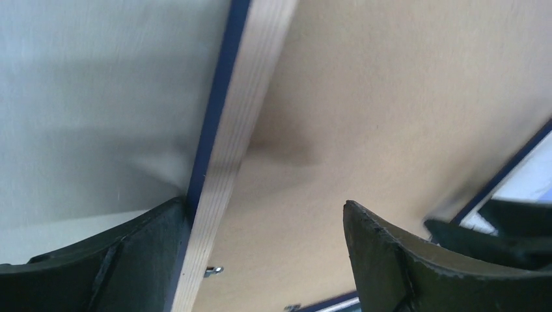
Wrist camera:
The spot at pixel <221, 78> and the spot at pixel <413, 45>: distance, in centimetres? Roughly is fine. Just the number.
10

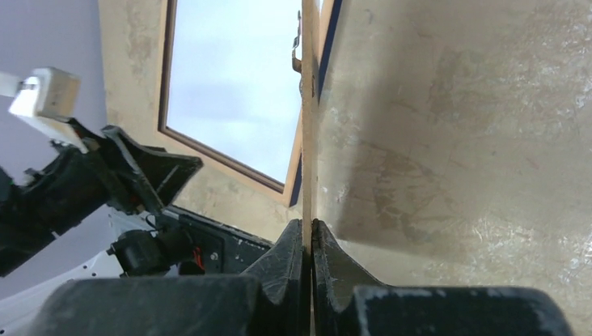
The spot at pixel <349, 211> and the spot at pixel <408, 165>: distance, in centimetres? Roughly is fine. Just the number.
10

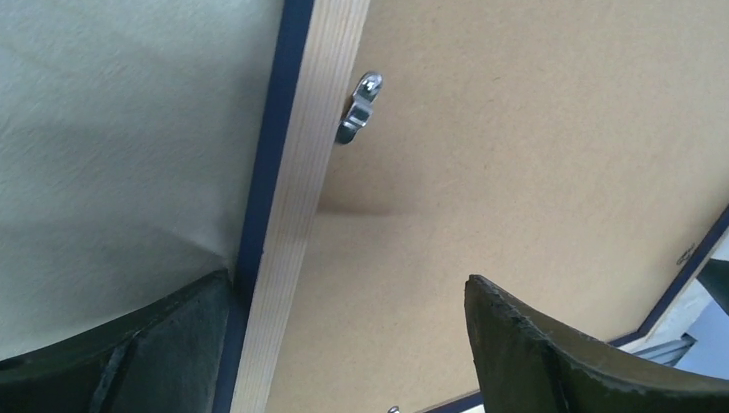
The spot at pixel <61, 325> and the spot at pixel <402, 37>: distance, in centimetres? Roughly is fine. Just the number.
14

